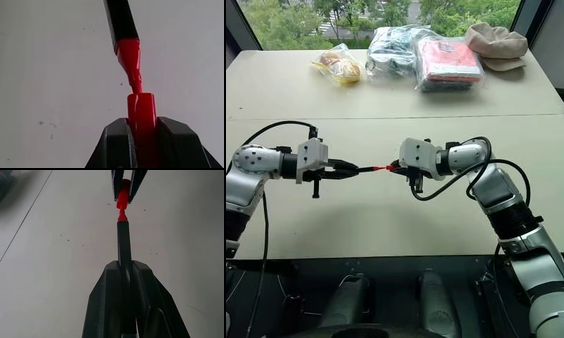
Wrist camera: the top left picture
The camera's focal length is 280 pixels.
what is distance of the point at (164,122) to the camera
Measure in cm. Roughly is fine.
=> around 9 cm
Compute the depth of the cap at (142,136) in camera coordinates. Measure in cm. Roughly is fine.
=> around 9 cm
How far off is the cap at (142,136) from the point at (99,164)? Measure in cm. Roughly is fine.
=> around 3 cm
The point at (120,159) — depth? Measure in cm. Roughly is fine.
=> around 7 cm
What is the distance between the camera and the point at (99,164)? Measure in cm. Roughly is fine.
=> around 7 cm
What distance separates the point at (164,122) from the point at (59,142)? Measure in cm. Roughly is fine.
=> around 9 cm
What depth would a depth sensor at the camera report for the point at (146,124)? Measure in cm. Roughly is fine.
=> around 10 cm
